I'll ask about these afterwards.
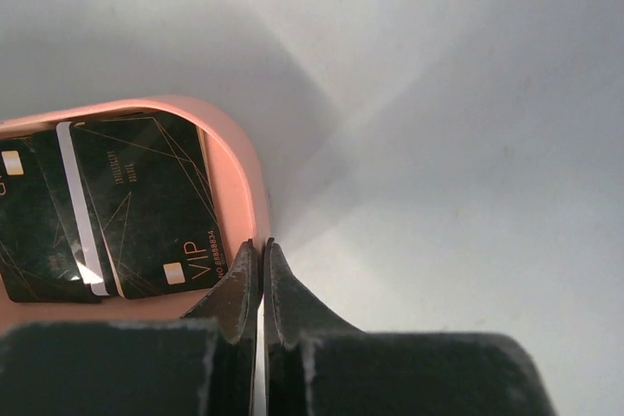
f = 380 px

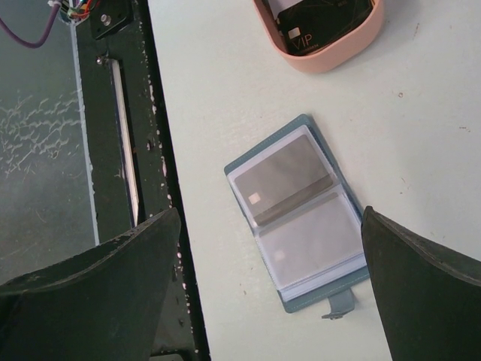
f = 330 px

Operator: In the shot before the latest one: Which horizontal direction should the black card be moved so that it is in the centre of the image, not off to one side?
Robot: Right
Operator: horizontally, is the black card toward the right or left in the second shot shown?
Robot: Right
